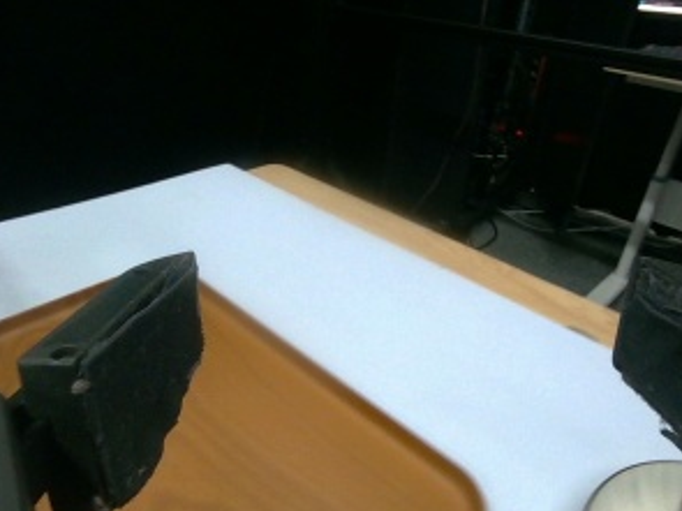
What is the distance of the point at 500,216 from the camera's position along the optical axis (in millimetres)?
2155

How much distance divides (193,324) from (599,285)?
1843 millimetres

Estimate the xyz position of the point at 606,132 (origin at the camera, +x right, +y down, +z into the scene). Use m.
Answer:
(1.048, -0.483, 1.937)

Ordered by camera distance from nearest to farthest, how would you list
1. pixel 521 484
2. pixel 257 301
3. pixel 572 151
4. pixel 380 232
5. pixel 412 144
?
pixel 521 484
pixel 257 301
pixel 380 232
pixel 412 144
pixel 572 151

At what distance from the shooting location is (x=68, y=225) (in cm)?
58.7

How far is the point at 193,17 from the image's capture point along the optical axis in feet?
3.713

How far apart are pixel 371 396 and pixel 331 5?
131.7 centimetres

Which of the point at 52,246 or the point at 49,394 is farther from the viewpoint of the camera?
the point at 52,246

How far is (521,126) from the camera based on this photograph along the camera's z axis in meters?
2.156

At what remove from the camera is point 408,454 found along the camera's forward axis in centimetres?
33.6

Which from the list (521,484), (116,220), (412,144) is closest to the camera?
(521,484)

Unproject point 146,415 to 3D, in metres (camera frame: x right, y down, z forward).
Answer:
(-0.028, 0.023, 0.074)

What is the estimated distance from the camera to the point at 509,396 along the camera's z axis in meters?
0.390

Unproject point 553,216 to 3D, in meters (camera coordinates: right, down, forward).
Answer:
(0.925, -0.171, 2.148)

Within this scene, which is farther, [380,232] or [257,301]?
[380,232]

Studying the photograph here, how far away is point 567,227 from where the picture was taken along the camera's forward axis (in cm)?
210.2

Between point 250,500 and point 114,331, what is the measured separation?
0.897ft

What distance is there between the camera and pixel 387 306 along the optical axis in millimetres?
486

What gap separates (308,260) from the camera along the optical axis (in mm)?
550

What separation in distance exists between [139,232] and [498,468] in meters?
0.451

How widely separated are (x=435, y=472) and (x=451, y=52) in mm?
1390

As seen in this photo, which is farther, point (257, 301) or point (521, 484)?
point (257, 301)

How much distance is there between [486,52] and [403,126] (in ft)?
1.124
